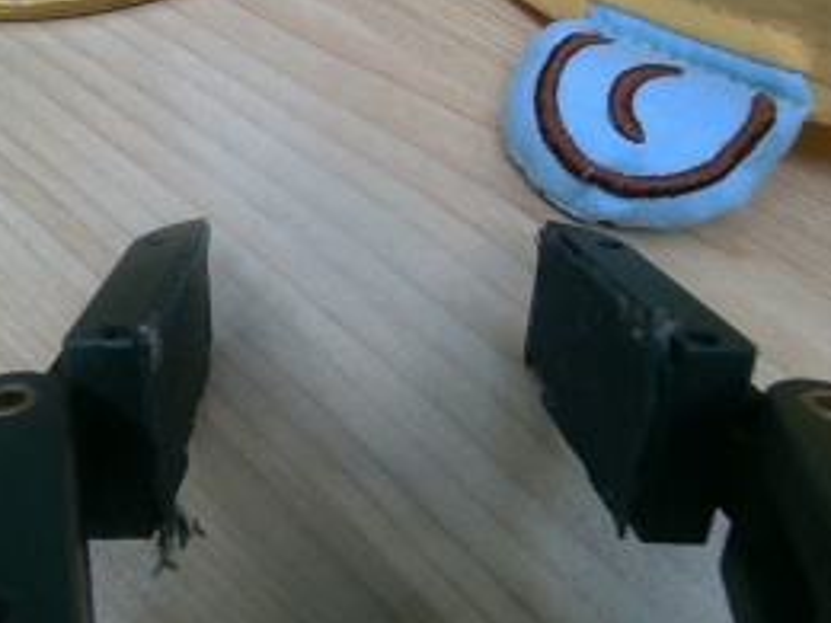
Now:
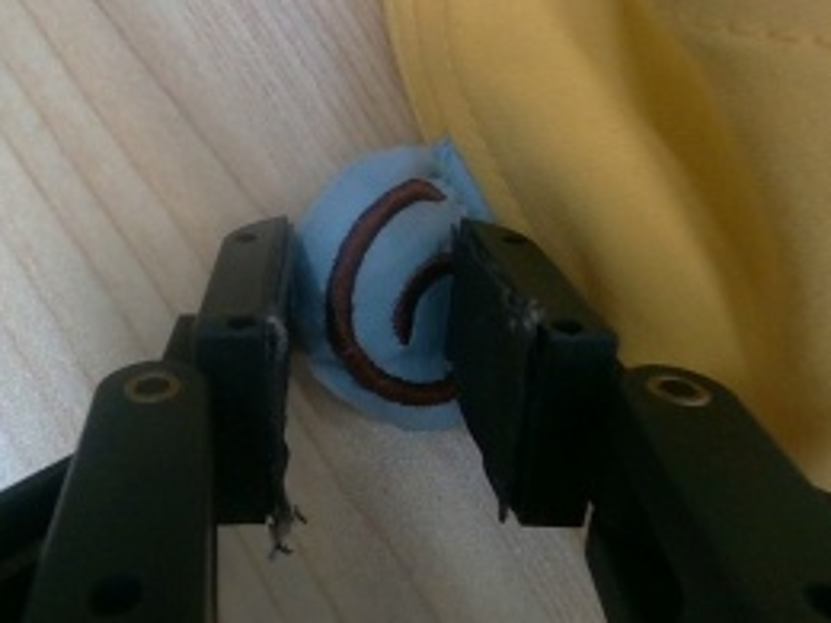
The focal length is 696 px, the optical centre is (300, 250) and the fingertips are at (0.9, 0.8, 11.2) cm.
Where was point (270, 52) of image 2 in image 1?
[432, 26]
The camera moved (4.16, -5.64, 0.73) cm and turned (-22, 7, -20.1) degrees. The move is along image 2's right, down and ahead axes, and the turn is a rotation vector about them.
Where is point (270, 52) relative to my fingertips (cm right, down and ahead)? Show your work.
In image 1: (432, 26)
Lens distortion: small
Corrected for the turn = (432, 26) rotated by (22, -7, 20.1) degrees = (499, -251)
Disparity in y = -251 − 52 = -303 px
Pixels from centre = -251 − 250 = -501 px
Depth = (focal length × move down − pixels from centre × move ahead) / disparity = (696 × (-5.64) − (-501) × 0.73) / (-303) = (-3925.44 − (-365.73)) / (-303) = -3559.71 / (-303) = 11.7 cm
Right of the camera = (x − centre x) × depth / focal length = (270 − 300) × 11.7 / 696 = -0.5 cm
Down from the camera = (y − centre y) × depth / focal length = (52 − 250) × 11.7 / 696 = -3.3 cm
From the fingertips = (right, down, depth) − fingertips = (-0.5, -3.3, 11.7) − (0.9, 0.8, 11.2) = (-1.4, -4.1, 0.5) cm
Between the fingers? no
